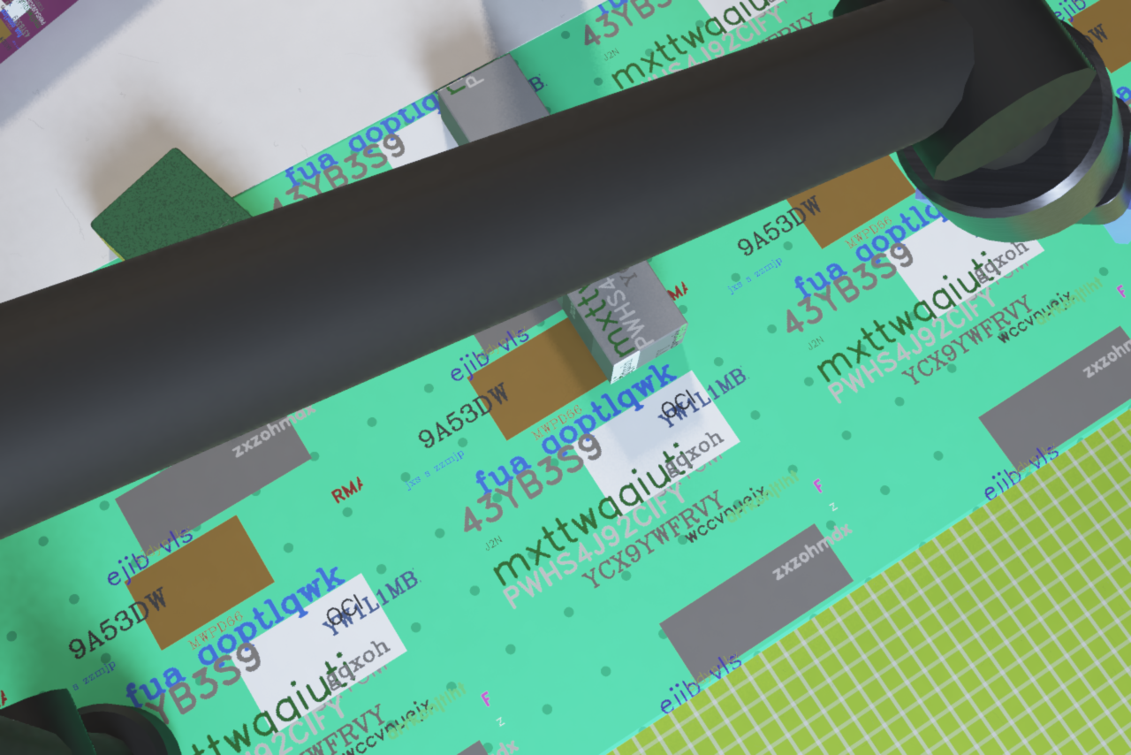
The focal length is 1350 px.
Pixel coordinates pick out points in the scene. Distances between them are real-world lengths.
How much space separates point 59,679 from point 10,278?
22.9 cm

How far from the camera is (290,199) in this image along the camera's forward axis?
0.79 meters

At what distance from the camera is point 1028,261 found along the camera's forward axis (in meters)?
0.79

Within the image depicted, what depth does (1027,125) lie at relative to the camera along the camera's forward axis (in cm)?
40.8

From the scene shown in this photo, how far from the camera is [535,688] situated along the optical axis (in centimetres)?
71.8

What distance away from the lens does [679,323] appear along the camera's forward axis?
736mm

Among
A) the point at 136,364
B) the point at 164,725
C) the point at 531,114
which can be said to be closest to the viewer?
the point at 136,364

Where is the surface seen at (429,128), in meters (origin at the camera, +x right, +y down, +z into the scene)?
(-0.080, -0.148, 0.804)

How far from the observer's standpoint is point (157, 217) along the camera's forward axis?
29.45 inches

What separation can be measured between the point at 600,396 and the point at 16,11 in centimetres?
40.6

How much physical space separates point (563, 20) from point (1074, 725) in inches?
39.42

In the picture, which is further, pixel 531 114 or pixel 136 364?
pixel 531 114

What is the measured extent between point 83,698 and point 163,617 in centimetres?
5.7

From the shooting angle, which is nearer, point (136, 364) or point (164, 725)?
point (136, 364)

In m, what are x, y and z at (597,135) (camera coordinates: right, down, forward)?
(0.007, -0.056, 0.314)

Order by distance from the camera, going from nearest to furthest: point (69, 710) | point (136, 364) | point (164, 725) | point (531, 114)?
point (136, 364) < point (69, 710) < point (164, 725) < point (531, 114)

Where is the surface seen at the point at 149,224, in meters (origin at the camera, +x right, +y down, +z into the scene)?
(-0.229, -0.085, 0.747)

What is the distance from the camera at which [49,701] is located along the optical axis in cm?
58.4

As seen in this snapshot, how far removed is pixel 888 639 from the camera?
145.4cm

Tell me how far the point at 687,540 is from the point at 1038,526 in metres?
0.88

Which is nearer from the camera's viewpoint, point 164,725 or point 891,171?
point 164,725

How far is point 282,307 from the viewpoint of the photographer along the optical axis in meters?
0.27

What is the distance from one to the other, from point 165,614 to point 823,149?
0.50m
